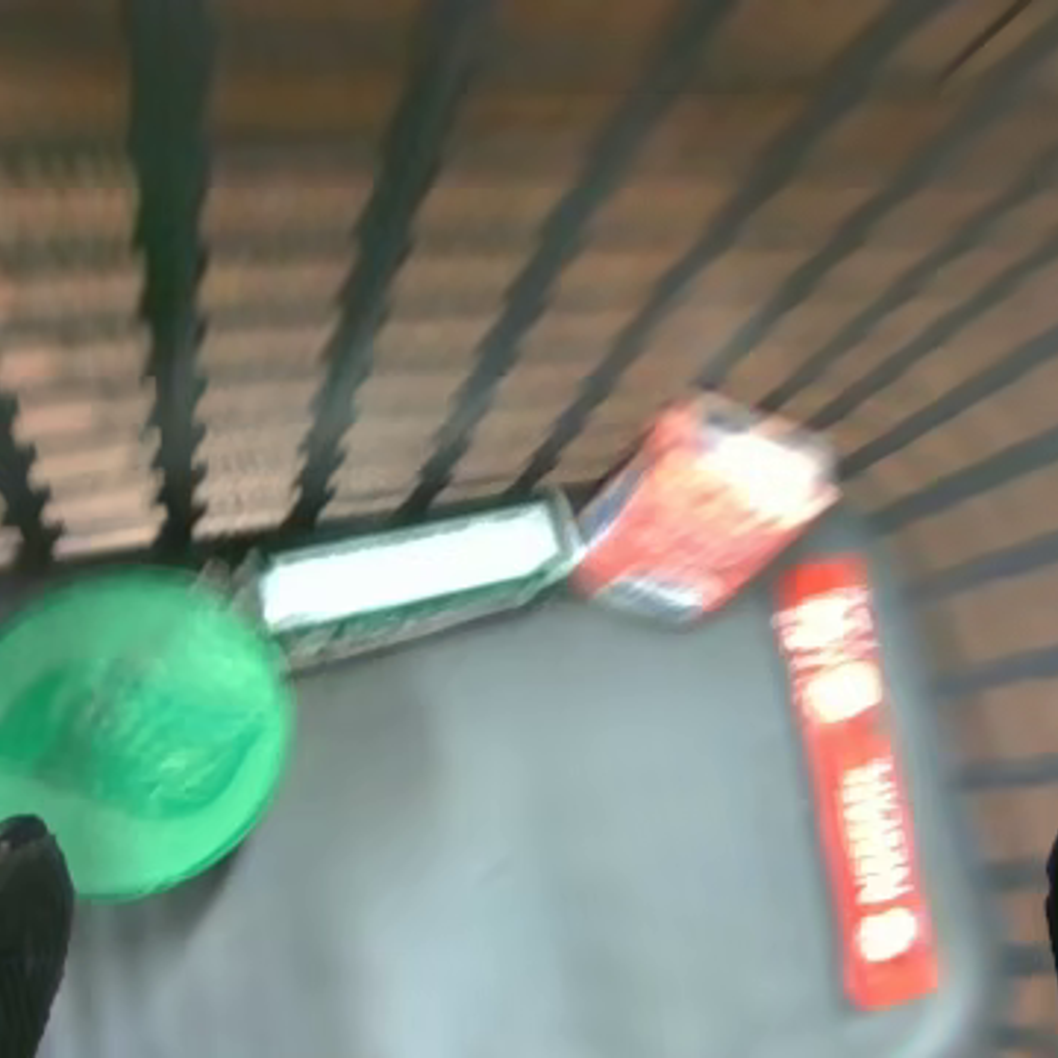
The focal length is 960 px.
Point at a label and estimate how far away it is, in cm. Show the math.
Location: (827, 606)
Edge pixels: (814, 561), (894, 1003)
Apparent span = sqrt((894 - 814)^2 + (1003 - 561)^2) = 449 px
Real span ≈ 15.5 cm
Depth = focal length * real span / apparent span = 960 * 15.5 / 449 = 33.1 cm
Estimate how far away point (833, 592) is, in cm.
35.2
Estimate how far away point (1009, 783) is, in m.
0.328
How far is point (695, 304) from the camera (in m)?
0.230
